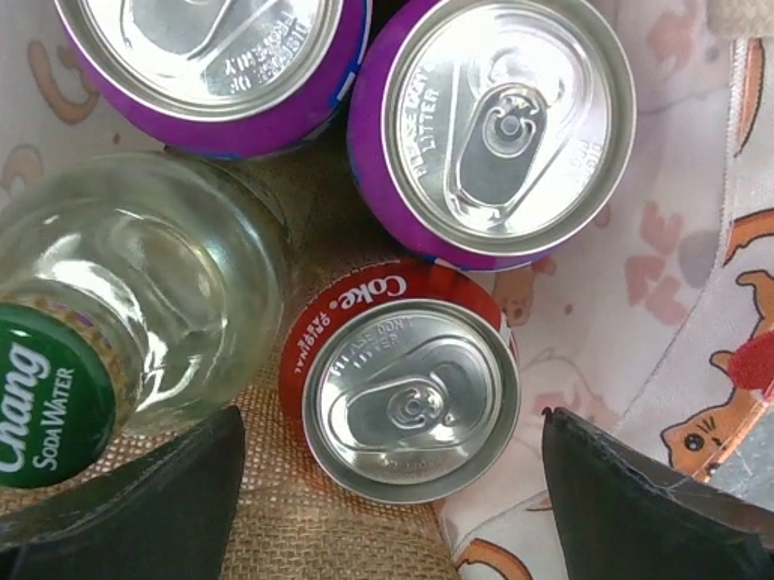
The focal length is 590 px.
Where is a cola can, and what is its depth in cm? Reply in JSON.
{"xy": [400, 371], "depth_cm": 13.7}
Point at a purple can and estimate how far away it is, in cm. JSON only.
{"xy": [223, 78], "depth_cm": 11.5}
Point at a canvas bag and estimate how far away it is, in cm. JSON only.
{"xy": [666, 322], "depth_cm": 14.9}
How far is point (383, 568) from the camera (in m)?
0.136
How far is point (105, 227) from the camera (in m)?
0.109
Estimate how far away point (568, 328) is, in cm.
17.6
